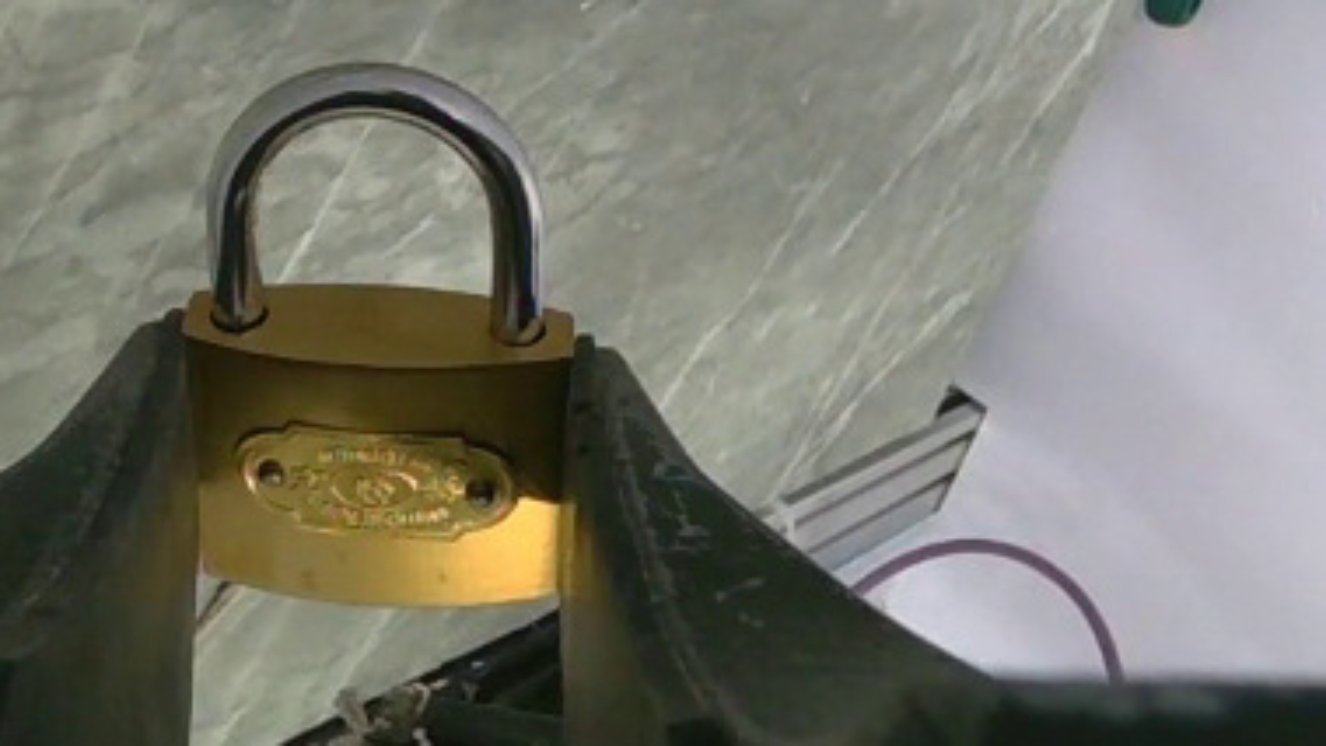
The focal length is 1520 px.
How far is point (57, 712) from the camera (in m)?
0.079
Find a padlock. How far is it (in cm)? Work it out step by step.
Location: (372, 390)
Endpoints: (187, 334), (572, 334)
Span in the image = 572 − 187 = 385 px
Real span ≈ 3.6 cm
Depth = focal length × real span ÷ span in the image = 1520 × 3.6 ÷ 385 = 14.2 cm
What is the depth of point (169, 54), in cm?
30.3
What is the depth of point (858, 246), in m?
0.590
